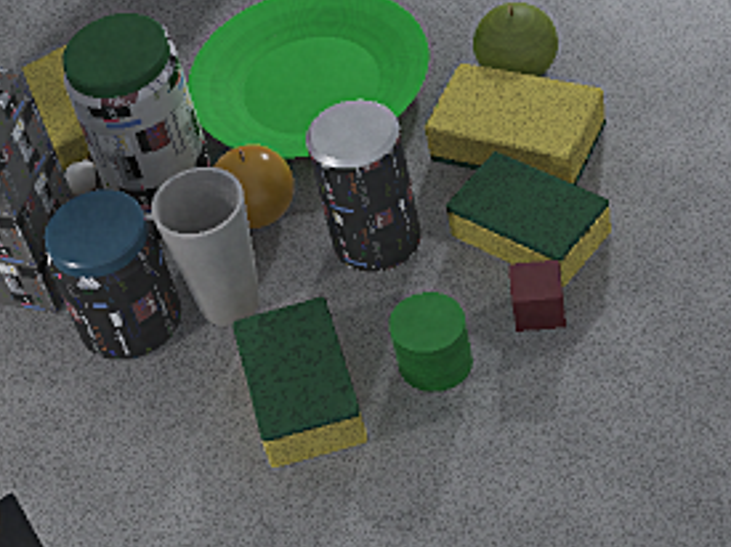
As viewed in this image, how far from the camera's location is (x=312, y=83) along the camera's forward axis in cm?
145.7

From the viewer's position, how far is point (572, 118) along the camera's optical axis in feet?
4.395

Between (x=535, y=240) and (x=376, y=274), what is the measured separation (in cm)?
12.3

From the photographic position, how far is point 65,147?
1.416m

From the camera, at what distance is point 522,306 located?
4.093 ft

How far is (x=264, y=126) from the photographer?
1433 mm

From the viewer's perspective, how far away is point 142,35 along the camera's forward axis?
4.317ft

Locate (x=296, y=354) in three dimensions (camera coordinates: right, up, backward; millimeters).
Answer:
(-48, -56, -1237)

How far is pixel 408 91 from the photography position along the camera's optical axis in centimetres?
141.2

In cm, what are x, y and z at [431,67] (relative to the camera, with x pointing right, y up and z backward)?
(5.4, 16.7, -145.2)

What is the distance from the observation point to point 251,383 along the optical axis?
1.226 m

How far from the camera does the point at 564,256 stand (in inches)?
49.85

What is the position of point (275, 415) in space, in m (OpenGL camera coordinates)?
(-0.061, -0.096, -1.206)
